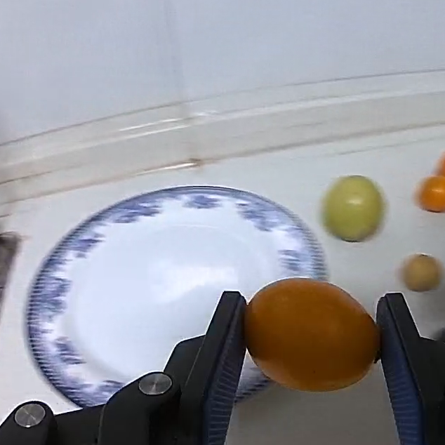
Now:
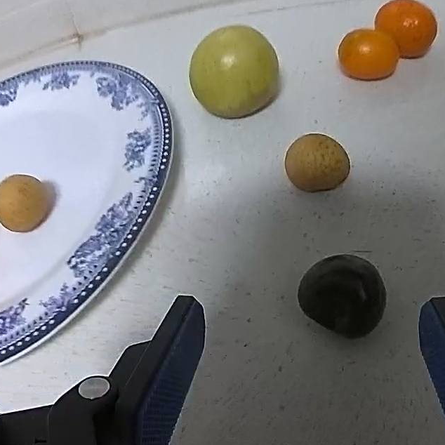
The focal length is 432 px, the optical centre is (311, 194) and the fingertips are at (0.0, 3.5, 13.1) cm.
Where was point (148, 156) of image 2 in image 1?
[306, 268]
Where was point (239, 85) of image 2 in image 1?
[362, 219]
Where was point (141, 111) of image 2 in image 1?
[288, 235]
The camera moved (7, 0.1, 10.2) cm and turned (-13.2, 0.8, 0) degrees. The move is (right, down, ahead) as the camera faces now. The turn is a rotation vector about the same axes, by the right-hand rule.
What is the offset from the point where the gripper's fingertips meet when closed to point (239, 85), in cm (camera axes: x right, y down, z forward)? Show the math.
Match in image 1: (362, 219)
Lens distortion: small
Corrected for the turn = (362, 219) rotated by (13.2, -0.8, 0) degrees = (357, 119)
Shift in x = 357 - 239 = 118 px
Pixels from centre = 357 - 311 = 46 px
Depth = (focal length · move right - pixels from centre · move ahead) / shift = (432 · 7 - 46 · 10.2) / 118 = (3024 - 469.2) / 118 = 2554.8 / 118 = 21.7 cm
Right of the camera ≈ -3.7 cm
Down from the camera ≈ -5.6 cm
From the fingertips = (right, down, depth) - fingertips = (-3.7, -5.6, 21.7) - (0.0, 3.5, 13.1) = (-3.7, -9.1, 8.6) cm
Between the fingers? no
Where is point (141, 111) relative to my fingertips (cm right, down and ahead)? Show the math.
Match in image 1: (288, 235)
Lens distortion: too large to triangulate
Estimated depth ≈ 21.8 cm
Right of the camera ≈ -9.2 cm
Down from the camera ≈ -4.4 cm
From the fingertips = (right, down, depth) - fingertips = (-9.2, -4.4, 21.8) - (0.0, 3.5, 13.1) = (-9.2, -7.9, 8.7) cm
Between the fingers? no
